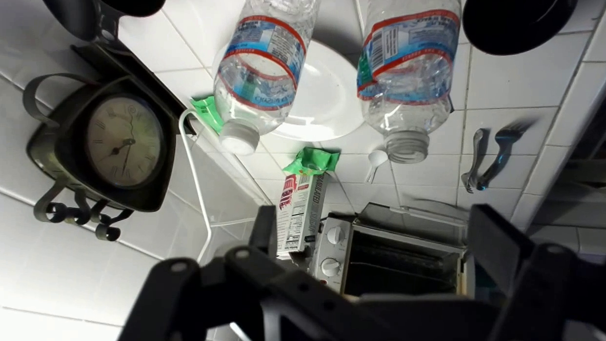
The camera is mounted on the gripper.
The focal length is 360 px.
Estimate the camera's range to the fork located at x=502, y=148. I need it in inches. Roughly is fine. roughly 20 inches
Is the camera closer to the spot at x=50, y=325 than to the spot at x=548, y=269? no
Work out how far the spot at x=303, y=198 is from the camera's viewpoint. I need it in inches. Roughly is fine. roughly 27 inches
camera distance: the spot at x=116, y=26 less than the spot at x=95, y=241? yes
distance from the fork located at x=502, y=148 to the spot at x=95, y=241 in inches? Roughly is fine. roughly 24 inches
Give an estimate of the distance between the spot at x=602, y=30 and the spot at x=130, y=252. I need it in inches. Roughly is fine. roughly 26 inches
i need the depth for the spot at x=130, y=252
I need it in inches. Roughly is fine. roughly 22 inches
